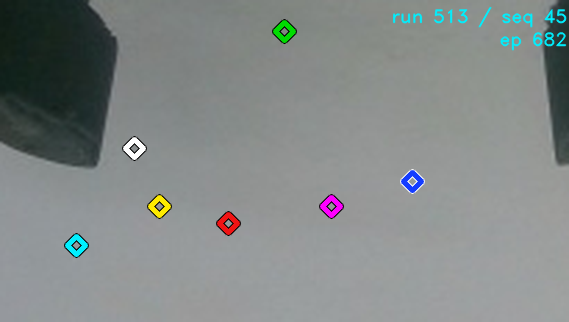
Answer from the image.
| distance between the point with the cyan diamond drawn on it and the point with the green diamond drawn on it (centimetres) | 10 |
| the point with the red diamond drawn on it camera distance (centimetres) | 19 |
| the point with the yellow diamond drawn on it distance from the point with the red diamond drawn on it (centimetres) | 2 |
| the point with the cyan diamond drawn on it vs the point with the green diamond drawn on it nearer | point with the green diamond drawn on it |
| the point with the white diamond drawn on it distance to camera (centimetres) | 18 |
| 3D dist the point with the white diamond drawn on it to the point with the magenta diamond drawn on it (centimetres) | 6 |
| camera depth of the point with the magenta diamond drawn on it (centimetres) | 19 |
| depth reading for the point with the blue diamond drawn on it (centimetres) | 18 |
